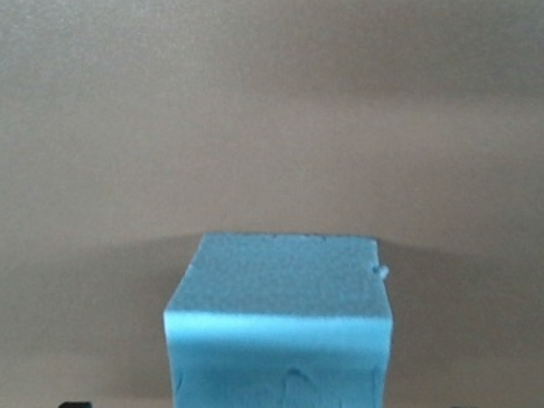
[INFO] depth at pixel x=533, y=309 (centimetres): 20.4
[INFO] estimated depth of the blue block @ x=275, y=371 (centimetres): 14.9
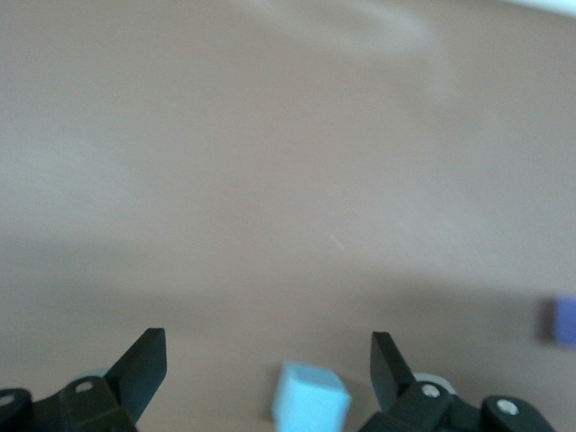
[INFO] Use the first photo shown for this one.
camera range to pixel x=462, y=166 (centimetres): 19.1
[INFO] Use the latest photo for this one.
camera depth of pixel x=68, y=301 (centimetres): 39.1
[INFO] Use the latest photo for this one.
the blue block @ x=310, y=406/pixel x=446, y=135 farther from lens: pixel x=446, y=135
